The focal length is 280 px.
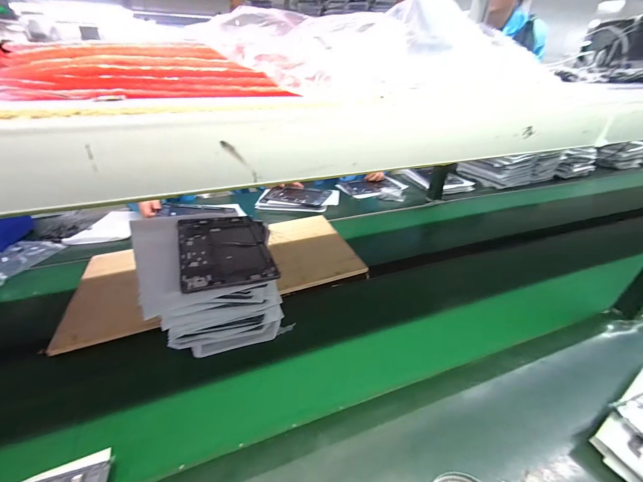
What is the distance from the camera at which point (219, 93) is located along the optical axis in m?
0.26

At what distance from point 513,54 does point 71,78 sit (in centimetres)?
44.5

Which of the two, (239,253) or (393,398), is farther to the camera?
(239,253)

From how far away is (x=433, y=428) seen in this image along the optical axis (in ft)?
1.51

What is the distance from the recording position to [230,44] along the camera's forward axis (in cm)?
28.0

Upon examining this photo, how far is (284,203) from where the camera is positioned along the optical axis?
1.13 metres

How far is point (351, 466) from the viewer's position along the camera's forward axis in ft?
1.40

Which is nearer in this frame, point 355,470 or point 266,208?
point 355,470

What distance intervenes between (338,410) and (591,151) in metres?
1.76

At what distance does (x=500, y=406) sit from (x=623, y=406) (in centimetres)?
16.6

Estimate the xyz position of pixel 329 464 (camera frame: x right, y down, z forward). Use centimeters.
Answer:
(1.2, 34.0, 42.2)

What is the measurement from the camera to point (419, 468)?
42.7cm

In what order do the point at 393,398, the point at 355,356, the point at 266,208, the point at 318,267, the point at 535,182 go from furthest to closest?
the point at 535,182 → the point at 266,208 → the point at 318,267 → the point at 355,356 → the point at 393,398

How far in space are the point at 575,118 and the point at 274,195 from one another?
1005mm

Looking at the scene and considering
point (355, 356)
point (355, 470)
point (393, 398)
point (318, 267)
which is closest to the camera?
point (355, 470)

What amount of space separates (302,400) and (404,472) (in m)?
0.19

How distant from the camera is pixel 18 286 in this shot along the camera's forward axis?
720mm

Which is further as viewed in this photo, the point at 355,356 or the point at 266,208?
the point at 266,208

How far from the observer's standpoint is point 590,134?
314mm

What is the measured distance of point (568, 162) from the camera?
134.2cm

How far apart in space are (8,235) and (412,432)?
126.4 cm

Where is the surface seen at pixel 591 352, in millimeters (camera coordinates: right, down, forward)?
(543, 223, 557)

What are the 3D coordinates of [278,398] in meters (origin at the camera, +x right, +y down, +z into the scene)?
(-0.076, 0.279, 0.491)
